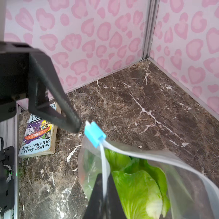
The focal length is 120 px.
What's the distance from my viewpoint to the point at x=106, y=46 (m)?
0.600 meters
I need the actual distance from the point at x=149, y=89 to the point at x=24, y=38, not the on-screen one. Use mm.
532 millimeters
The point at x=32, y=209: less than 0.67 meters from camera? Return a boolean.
true
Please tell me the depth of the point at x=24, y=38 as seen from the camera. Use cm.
43.6 centimeters
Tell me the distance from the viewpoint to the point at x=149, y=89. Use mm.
555 millimeters
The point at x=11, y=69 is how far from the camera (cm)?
10.8 centimeters
